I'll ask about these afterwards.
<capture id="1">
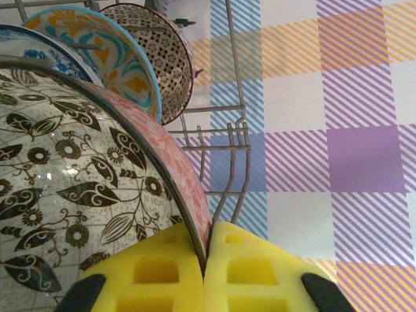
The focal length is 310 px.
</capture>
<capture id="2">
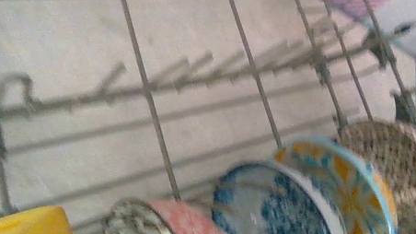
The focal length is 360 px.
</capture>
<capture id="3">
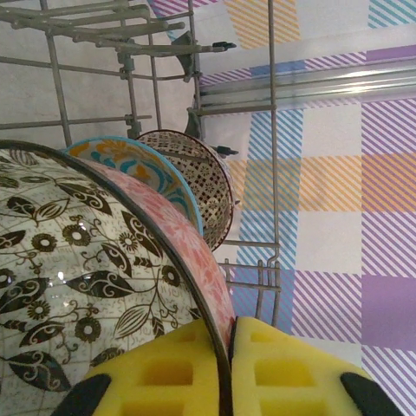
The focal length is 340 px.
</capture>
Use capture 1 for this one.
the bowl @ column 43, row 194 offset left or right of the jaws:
left: 72 millimetres
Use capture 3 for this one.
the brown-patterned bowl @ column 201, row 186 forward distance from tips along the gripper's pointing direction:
187 millimetres
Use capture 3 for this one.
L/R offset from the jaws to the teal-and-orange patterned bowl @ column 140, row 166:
left: 54 millimetres
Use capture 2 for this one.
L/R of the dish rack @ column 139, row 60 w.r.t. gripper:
left
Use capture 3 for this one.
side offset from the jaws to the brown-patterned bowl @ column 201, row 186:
left: 16 millimetres
